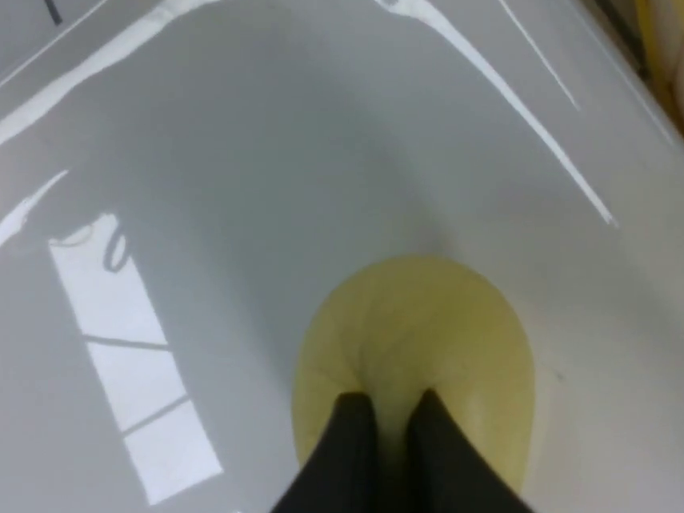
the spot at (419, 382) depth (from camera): 12.1 cm.
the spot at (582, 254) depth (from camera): 14.6 cm.
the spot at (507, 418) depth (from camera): 14.1 cm.
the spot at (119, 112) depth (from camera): 19.7 cm.
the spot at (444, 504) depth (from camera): 8.2 cm.
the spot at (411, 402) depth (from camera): 11.0 cm.
